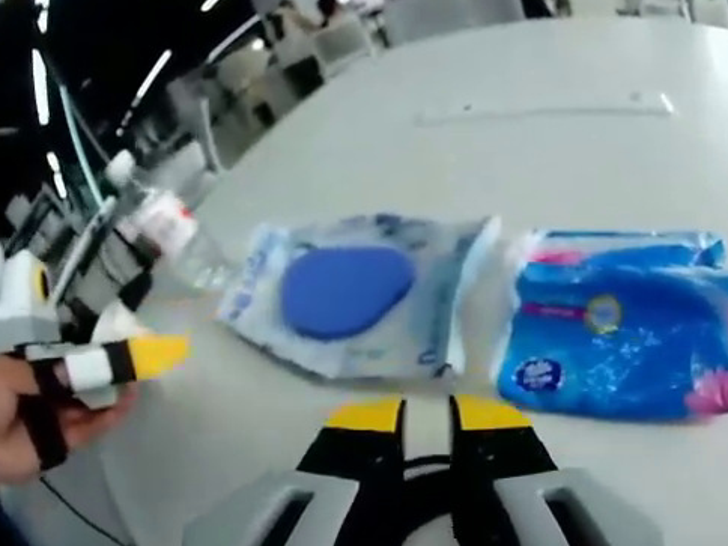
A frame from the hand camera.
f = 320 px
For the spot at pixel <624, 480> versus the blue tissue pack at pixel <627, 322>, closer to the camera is the spot at pixel <624, 480>.
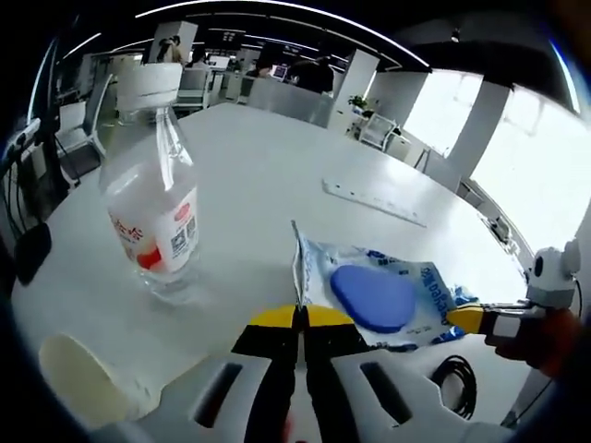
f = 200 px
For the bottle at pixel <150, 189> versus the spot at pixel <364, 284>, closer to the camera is the bottle at pixel <150, 189>.
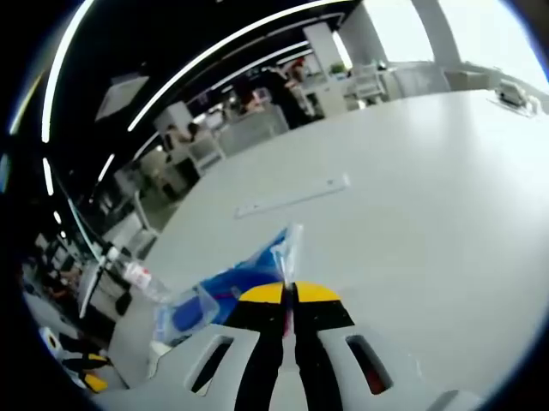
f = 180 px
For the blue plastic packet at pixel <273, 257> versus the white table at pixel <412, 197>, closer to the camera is the blue plastic packet.
